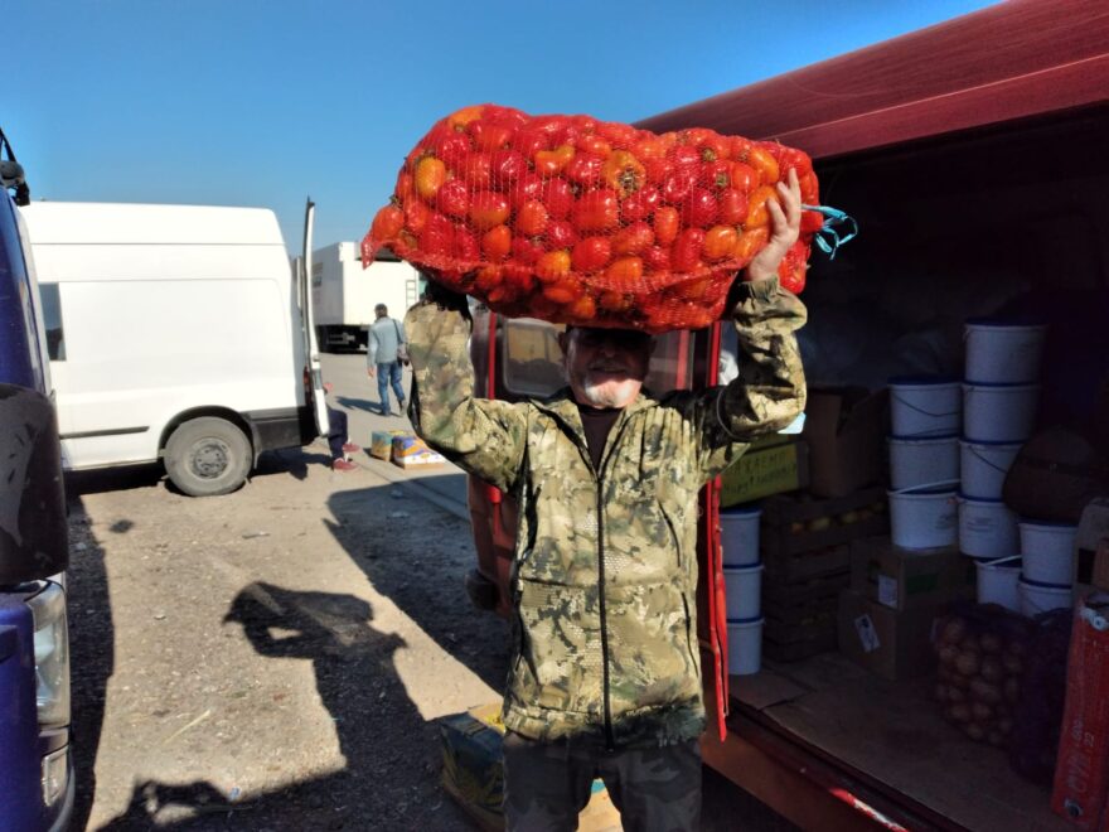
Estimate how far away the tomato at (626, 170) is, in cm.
193.7
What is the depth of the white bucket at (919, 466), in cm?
412.9
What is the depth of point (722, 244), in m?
1.94
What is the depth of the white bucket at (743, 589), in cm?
389.3
